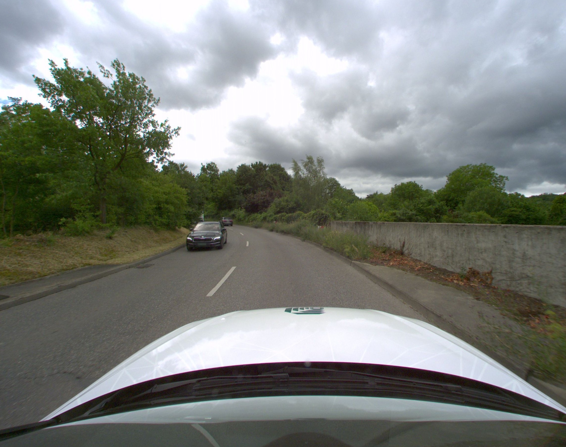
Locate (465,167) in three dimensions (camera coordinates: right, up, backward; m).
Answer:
(47.68, 14.49, -58.51)

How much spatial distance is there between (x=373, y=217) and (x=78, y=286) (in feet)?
119

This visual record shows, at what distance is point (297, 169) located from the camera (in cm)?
3794

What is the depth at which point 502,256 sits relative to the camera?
399 cm

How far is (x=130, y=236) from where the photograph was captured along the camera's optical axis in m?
13.4

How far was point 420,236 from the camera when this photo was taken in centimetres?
653

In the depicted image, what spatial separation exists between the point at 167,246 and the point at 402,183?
76.8 meters

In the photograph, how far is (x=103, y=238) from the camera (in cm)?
1140

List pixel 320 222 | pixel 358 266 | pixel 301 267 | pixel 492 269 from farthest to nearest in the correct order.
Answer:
pixel 320 222 > pixel 301 267 > pixel 358 266 > pixel 492 269

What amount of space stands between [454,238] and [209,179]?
8205 centimetres

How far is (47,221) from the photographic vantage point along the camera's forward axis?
50.0 feet

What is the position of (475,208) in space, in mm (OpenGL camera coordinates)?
(36353, 2809, -42366)

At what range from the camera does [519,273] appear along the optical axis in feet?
12.1

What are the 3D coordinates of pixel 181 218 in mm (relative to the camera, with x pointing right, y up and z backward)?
(-8699, 469, -21522)

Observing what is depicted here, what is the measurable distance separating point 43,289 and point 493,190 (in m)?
57.7

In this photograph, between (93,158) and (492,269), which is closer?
(492,269)

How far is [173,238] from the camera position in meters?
18.2

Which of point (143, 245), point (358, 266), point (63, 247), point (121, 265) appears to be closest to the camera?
point (358, 266)

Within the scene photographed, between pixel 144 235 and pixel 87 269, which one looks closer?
pixel 87 269

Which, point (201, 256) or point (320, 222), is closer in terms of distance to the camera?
point (201, 256)

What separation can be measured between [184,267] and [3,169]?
508 inches

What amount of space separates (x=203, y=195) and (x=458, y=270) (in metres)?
28.6

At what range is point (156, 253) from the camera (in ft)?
36.8
